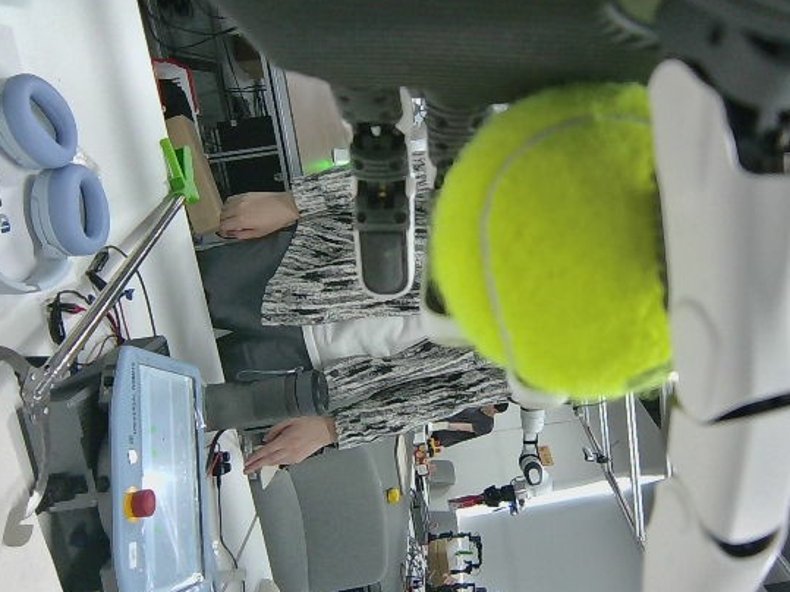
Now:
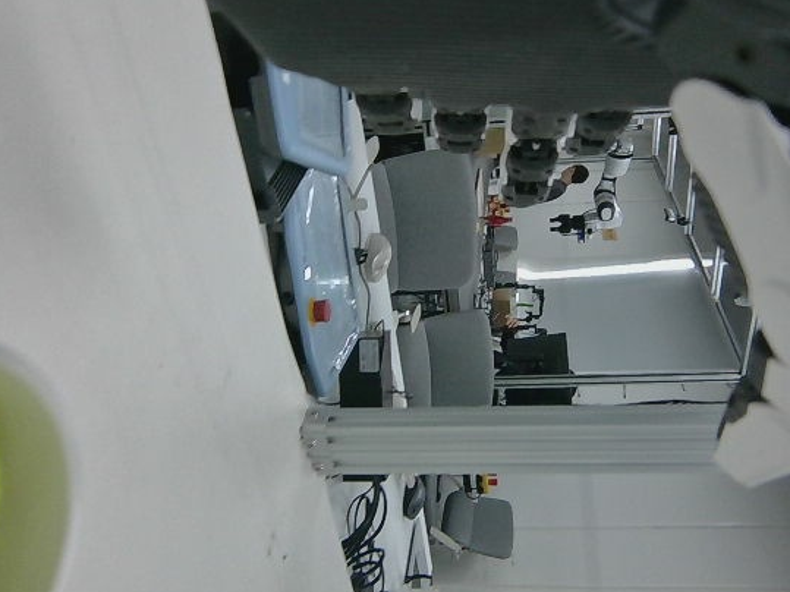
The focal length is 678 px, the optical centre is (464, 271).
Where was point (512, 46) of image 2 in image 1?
on the gripper
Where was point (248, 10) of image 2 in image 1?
on the gripper
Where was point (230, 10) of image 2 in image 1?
on the gripper
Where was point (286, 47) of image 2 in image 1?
on the gripper
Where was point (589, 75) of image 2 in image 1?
on the gripper
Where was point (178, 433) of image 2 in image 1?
out of view
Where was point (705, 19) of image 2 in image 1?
on the gripper
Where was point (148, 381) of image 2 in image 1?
out of view
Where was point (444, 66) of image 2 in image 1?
on the gripper
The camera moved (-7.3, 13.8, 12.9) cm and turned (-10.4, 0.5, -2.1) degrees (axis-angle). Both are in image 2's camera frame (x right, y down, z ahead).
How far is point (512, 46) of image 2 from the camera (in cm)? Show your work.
In image 1: it moves with the camera, so can't triangulate
Estimated depth ≈ 9.5 cm
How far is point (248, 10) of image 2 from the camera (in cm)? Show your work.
In image 1: it moves with the camera, so can't triangulate
Estimated depth ≈ 8.9 cm
